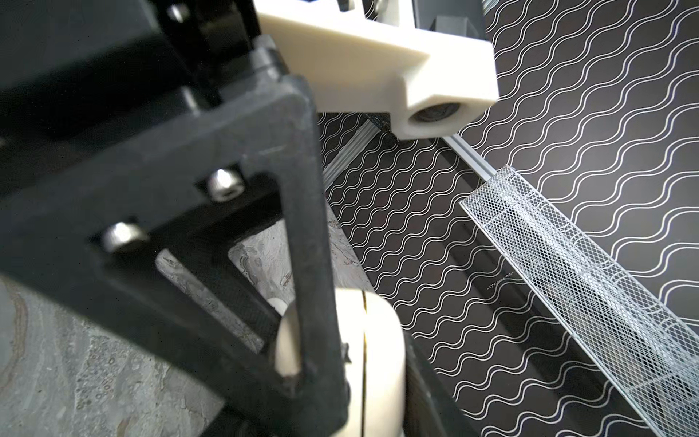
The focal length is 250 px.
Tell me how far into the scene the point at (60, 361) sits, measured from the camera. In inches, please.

It's 8.3 inches away.

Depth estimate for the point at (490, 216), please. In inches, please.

The point at (490, 216) sits about 18.4 inches away.

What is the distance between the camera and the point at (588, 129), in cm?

Its depth is about 49.9 centimeters.

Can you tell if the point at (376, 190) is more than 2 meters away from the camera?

nope

